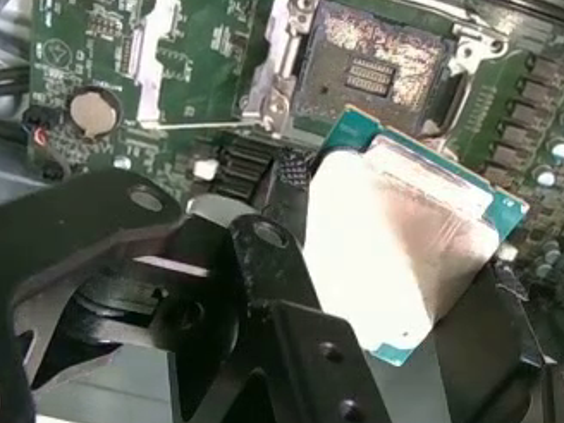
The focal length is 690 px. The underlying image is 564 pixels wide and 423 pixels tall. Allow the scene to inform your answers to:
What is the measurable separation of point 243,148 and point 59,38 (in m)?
0.090

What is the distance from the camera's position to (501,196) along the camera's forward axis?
0.139m

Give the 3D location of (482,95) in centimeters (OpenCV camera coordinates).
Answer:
(8.8, -5.1, 29.9)

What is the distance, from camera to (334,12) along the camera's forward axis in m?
0.284

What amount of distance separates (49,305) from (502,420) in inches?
3.05

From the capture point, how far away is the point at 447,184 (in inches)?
5.39

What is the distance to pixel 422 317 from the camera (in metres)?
0.152

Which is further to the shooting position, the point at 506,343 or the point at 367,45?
the point at 367,45

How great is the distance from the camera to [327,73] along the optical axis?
0.977ft

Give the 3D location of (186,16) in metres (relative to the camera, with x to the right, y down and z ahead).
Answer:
(-0.039, -0.080, 0.297)

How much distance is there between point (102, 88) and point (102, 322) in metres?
0.231

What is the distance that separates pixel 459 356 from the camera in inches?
5.45

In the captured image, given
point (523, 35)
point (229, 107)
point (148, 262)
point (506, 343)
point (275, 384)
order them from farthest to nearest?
point (229, 107), point (523, 35), point (506, 343), point (148, 262), point (275, 384)

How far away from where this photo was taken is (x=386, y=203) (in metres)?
0.139

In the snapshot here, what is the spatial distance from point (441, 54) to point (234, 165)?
0.105m

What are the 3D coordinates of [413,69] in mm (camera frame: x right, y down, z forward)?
(56, -60, 293)

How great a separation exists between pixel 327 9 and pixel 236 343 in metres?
0.214

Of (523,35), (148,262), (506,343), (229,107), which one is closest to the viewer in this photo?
(148,262)

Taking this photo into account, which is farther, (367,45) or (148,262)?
(367,45)

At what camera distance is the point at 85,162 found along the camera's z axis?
336 mm

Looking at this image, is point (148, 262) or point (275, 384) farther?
point (148, 262)

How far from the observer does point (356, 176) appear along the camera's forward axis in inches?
5.38

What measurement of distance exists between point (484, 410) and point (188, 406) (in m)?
0.057
